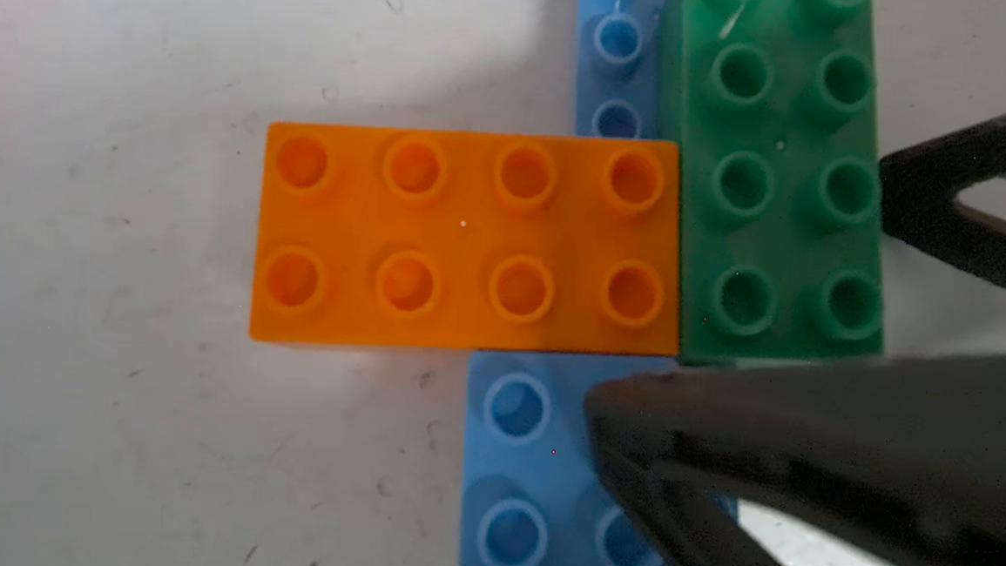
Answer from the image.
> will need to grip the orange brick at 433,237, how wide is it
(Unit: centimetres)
3.1 cm
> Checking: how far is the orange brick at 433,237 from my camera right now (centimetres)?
The orange brick at 433,237 sits about 8.7 cm away.
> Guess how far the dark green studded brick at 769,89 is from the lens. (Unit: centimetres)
Depth: 8.9 cm.
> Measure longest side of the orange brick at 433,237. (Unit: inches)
It comes to about 2.4 in.
